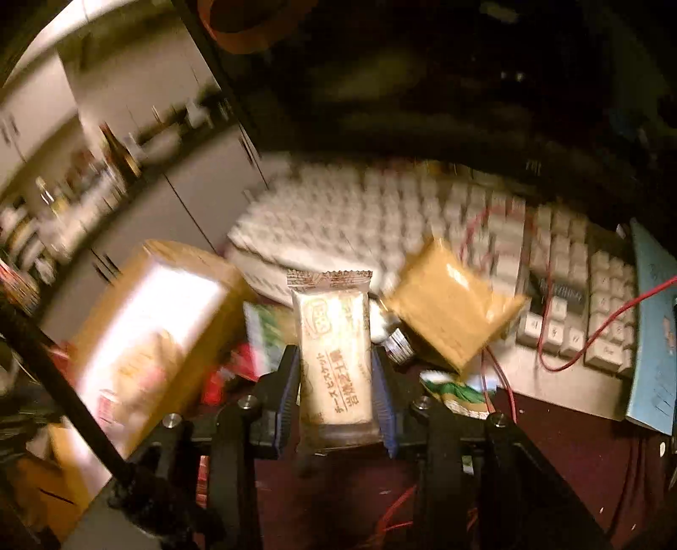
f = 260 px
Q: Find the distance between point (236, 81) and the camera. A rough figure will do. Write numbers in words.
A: Twenty-three centimetres.
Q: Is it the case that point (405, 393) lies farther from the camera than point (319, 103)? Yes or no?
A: No.
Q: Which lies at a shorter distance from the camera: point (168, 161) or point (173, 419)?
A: Point (173, 419).
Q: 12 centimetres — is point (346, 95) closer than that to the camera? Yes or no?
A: No.
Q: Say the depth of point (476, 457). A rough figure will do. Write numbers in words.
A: Six centimetres.
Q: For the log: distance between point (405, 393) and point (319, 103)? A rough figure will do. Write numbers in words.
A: Twenty-seven centimetres.
